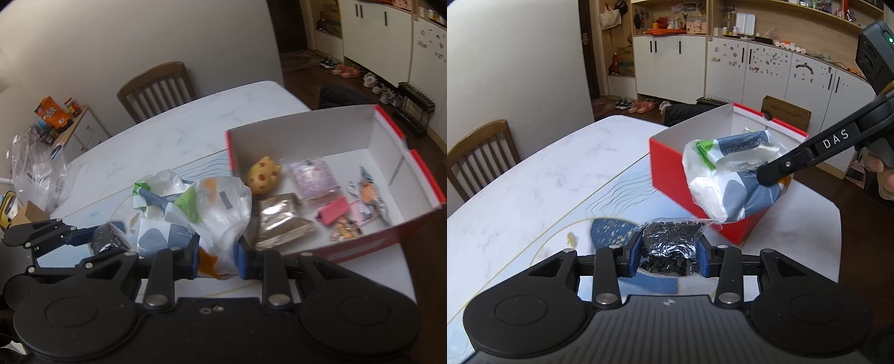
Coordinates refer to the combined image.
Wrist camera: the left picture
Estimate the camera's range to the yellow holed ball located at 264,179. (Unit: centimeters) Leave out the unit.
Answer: 31.6
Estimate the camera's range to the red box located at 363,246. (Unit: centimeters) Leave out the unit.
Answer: 19.6
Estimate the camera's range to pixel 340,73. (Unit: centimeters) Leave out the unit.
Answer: 181.6
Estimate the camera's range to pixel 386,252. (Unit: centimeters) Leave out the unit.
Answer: 23.1
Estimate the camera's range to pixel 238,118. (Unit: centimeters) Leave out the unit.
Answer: 51.7
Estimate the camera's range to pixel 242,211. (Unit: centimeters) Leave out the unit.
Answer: 13.6
